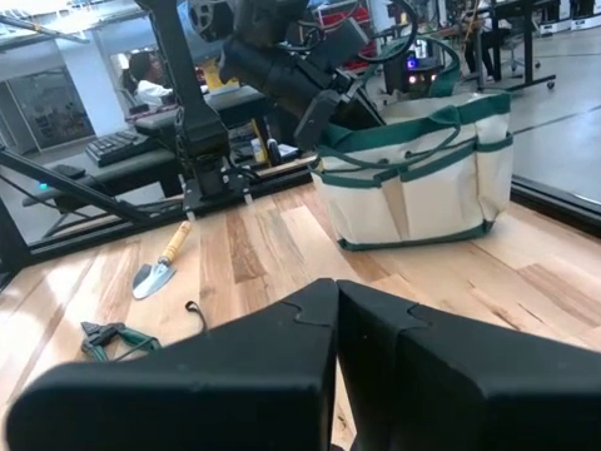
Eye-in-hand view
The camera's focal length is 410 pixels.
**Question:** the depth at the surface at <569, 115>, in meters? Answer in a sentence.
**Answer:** Seen from the camera, the surface at <569, 115> lies at a depth of 3.423 meters.

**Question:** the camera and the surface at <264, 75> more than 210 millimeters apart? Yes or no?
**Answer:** Yes.

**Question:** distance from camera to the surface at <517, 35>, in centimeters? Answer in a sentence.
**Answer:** The camera is separated from the surface at <517, 35> by 425.6 centimeters.

